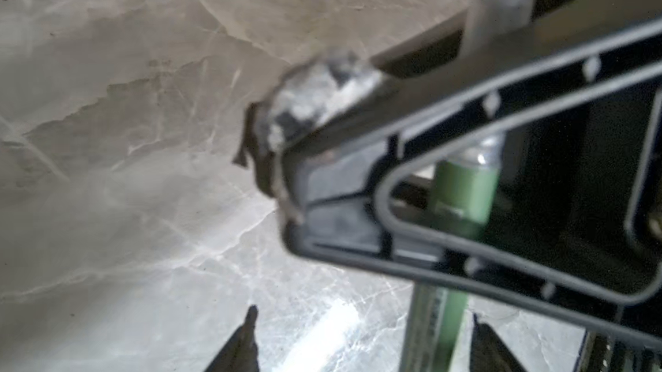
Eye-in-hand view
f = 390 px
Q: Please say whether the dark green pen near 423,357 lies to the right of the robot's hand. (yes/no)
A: yes
